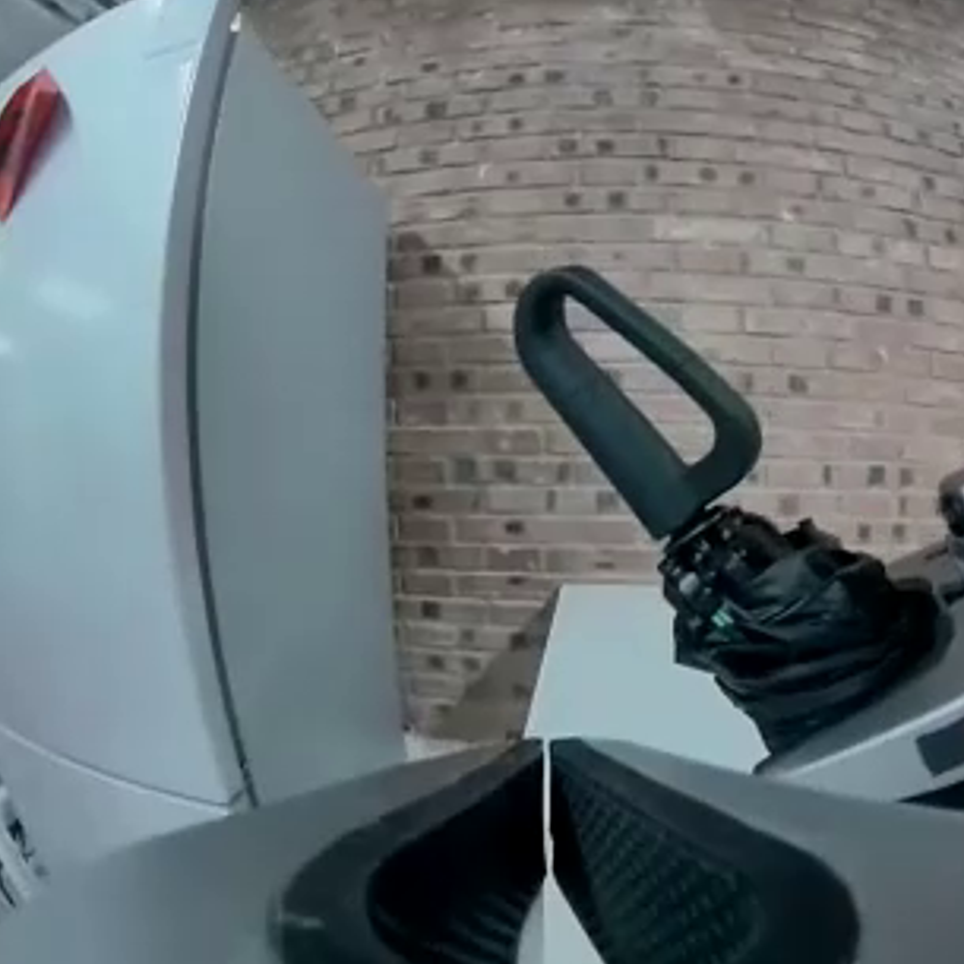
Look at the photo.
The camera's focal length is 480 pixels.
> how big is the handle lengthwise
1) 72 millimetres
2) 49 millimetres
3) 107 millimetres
3
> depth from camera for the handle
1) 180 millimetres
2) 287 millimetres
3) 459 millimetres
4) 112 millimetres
1
